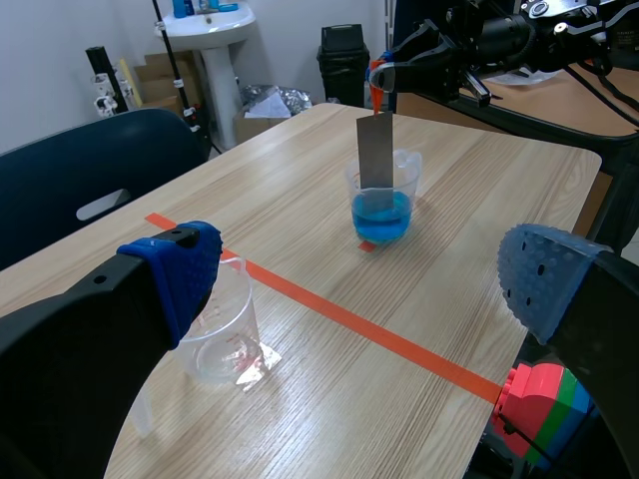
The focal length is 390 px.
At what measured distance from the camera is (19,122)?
171.4 centimetres

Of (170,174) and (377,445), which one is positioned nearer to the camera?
(377,445)

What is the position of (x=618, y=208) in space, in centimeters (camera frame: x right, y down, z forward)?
(55.8, -7.3, 73.3)

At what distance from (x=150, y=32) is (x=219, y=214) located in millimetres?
2564

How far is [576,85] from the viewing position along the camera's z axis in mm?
865

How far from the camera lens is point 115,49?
2.30 meters

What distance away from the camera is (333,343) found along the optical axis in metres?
0.39

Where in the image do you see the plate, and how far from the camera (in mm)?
[375, 151], 443 mm

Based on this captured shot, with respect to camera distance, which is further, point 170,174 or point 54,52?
point 54,52

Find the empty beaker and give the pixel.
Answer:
(220,335)

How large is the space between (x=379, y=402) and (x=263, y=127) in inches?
87.40

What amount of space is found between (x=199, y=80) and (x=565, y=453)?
2.75 metres

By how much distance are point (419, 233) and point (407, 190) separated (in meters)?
0.08

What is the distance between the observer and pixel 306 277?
472mm

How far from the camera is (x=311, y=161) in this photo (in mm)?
711

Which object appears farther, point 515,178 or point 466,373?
point 515,178

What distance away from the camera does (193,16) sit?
240.9 centimetres

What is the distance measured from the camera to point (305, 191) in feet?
2.06

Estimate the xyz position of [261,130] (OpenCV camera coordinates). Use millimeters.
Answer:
(-371, -701, 2362)
